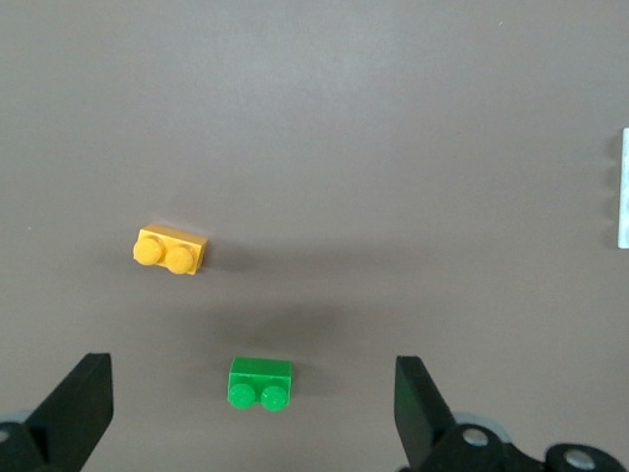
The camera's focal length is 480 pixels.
(1) Which sideways move, left or right, gets the gripper away from the yellow block at (171, 248)?
Solution: right
(2) In this photo, would you say the green brick at (259, 380) is down or up from the yellow block at (171, 248)?
Solution: down
(3) Will moving the gripper forward by 62 cm undershoot the yellow block at (171, 248) at the fingertips?
Solution: no
